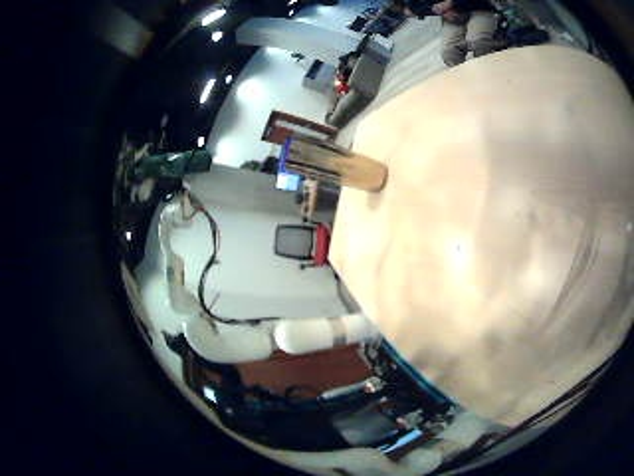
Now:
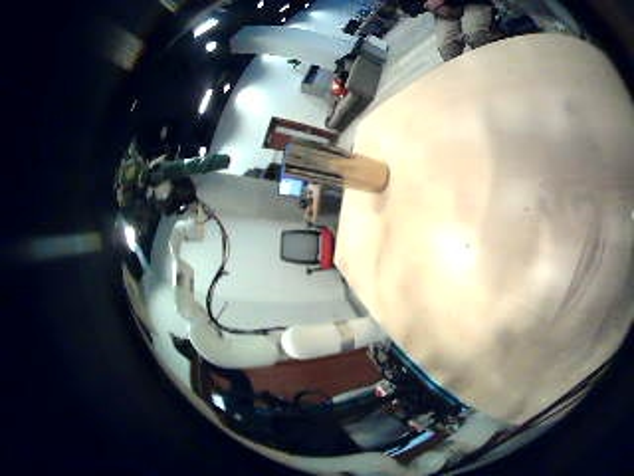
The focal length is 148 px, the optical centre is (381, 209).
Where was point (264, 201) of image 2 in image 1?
[261, 194]
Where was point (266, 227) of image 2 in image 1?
[262, 220]
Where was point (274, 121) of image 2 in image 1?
[274, 115]
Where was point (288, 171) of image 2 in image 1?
[287, 166]
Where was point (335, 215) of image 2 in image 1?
[331, 212]
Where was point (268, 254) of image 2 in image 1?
[263, 248]
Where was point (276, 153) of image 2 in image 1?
[274, 147]
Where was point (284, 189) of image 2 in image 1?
[281, 183]
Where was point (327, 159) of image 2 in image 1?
[327, 156]
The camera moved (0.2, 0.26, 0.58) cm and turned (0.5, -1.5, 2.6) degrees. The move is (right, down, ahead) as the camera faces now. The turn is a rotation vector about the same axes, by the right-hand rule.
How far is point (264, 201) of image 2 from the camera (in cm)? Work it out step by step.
Same point in image 1: (261, 194)
Lens distortion: too large to triangulate
Estimated depth ~ 205.7 cm
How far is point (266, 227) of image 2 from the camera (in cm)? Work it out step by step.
Same point in image 1: (262, 220)
Lens distortion: too large to triangulate
Estimated depth ~ 206.1 cm
